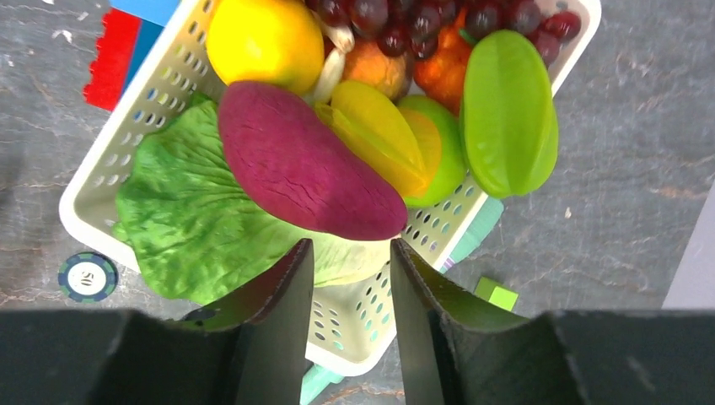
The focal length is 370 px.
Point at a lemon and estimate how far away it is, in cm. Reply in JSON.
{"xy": [264, 35], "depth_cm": 18.7}
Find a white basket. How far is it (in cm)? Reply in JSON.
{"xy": [351, 337], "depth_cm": 26.7}
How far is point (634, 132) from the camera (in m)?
0.345
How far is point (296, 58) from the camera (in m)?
0.193
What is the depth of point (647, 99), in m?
0.343
